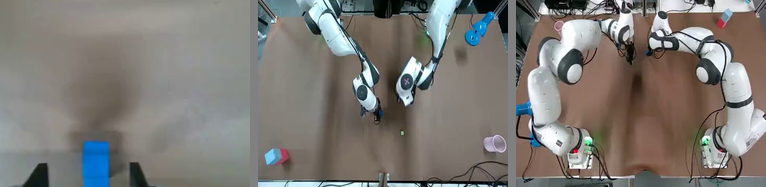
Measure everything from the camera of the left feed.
Query: Compute the x-y correction (end-effector frame, no approach) needed to point the gripper at the blue cube at pixel (96, 167). Use a full sentence.
Result: The in-plane displacement between the gripper axis and the blue cube at pixel (96, 167) amounts to 0.5cm right and 0.9cm up.
Query: The blue cube at pixel (96, 167) is how far from the camera? Use a full sentence.
Result: In this image, the depth of the blue cube at pixel (96, 167) is roughly 13.7cm.
